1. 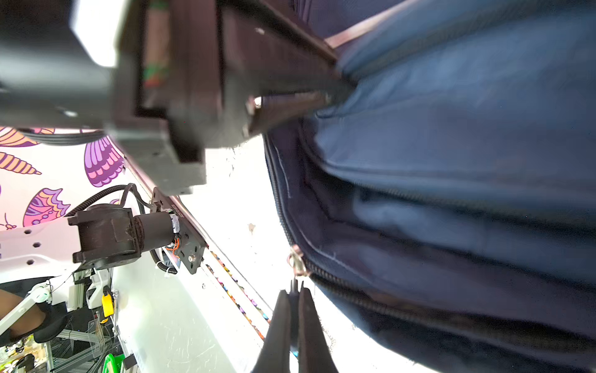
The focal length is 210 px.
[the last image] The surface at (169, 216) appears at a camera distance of 399 millimeters.
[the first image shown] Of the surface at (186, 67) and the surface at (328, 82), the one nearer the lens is the surface at (186, 67).
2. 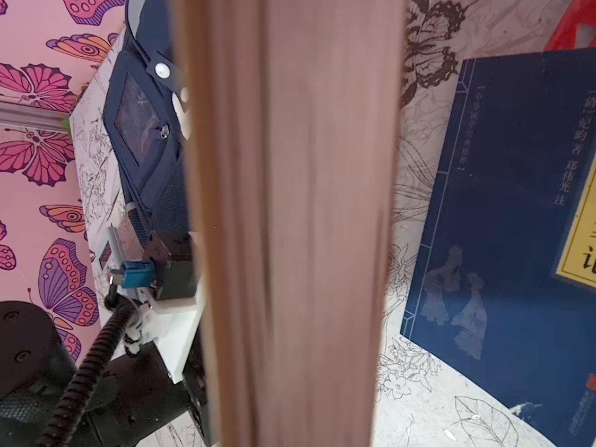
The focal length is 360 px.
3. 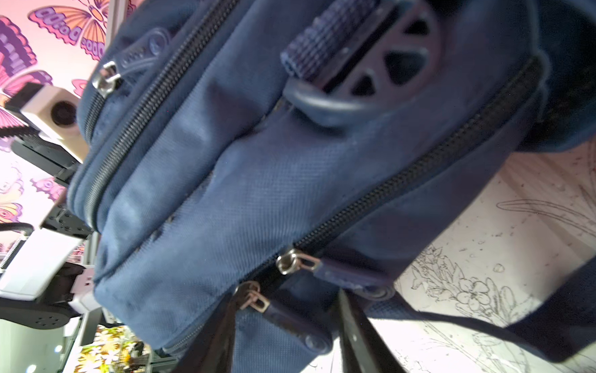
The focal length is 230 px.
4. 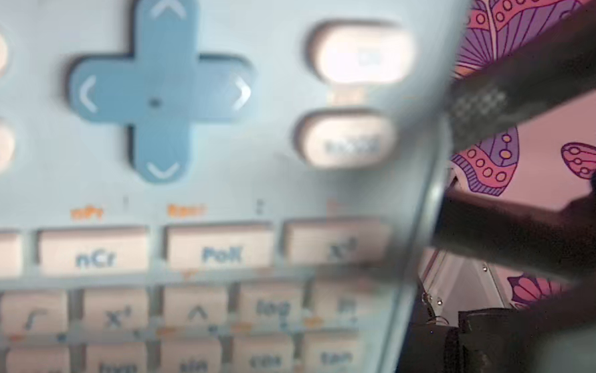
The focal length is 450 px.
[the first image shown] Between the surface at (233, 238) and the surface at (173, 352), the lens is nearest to the surface at (233, 238).
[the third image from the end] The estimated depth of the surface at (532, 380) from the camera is 192 millimeters.
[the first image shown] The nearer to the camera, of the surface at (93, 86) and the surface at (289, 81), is the surface at (93, 86).
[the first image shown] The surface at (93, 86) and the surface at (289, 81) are 68 millimeters apart.
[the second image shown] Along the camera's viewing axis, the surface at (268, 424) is 49 millimeters out.
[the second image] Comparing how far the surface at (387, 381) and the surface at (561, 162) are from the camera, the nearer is the surface at (561, 162).
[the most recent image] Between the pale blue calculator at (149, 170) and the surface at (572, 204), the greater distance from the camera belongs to the surface at (572, 204).
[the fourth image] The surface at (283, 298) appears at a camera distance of 67 millimeters.
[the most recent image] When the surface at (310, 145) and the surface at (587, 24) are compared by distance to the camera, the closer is the surface at (310, 145).
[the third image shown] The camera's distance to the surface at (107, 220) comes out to 111 millimeters.
